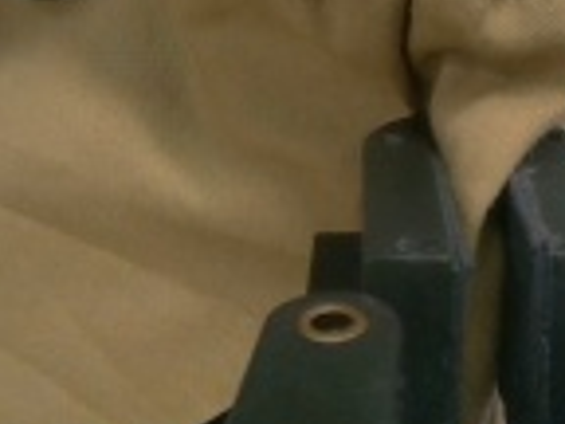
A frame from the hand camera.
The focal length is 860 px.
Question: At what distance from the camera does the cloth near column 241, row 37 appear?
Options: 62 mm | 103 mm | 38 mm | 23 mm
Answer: 103 mm

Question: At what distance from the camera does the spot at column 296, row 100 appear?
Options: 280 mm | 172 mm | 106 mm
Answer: 106 mm

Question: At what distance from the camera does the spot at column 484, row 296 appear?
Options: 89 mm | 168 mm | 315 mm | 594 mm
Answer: 89 mm

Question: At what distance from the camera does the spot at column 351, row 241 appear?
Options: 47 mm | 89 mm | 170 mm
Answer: 89 mm

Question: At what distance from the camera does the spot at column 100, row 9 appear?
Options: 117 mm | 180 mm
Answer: 117 mm

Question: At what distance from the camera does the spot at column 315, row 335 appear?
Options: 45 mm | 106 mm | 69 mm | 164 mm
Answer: 69 mm

